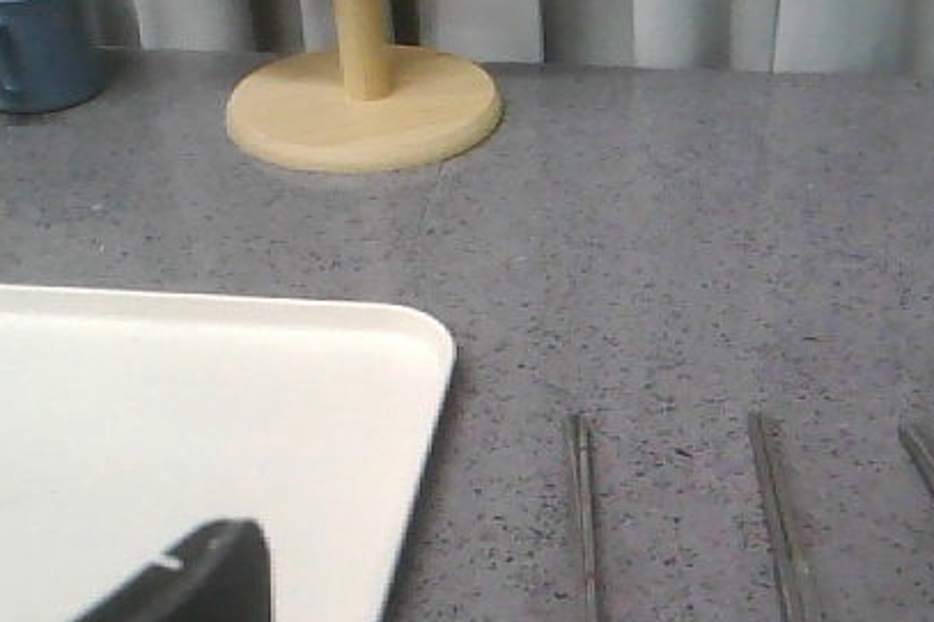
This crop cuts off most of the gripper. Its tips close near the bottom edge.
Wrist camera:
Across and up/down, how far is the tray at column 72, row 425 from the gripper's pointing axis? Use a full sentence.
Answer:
The gripper should go 0.196 m to the left and 0.117 m down.
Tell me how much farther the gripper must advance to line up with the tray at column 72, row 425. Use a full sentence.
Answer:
The forward distance from the fingertips along the gripper's pointing direction to the tray is 0.260 m.
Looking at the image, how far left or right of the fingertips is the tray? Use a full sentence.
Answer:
The TCP must translate sideways to align with the tray, by 0.196 m to the left.
